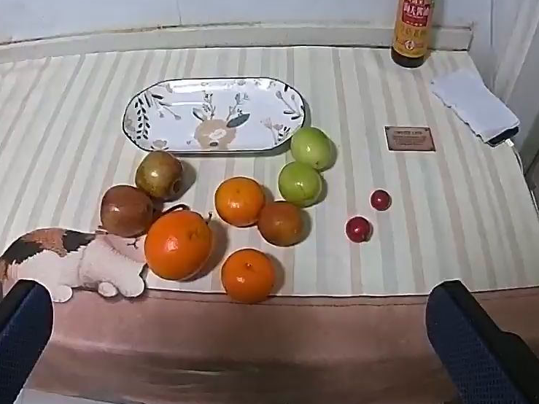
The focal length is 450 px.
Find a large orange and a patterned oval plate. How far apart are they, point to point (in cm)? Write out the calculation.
Large orange: at (179, 243), depth ~ 50.4 cm
Patterned oval plate: at (187, 115), depth ~ 70.9 cm
Difference across the image ~ 16.4 cm
Depth difference = 70.9 - 50.4 = 20.5 cm
Distance = sqrt(difference across the image**2 + depth difference**2) = sqrt(16.4**2 + 20.5**2) = 26.3 cm
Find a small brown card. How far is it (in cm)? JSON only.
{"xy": [402, 138], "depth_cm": 65.4}
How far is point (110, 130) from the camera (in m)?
0.71
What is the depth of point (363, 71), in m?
0.76
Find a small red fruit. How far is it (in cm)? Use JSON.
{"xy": [357, 230], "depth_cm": 54.2}
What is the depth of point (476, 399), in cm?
8.0
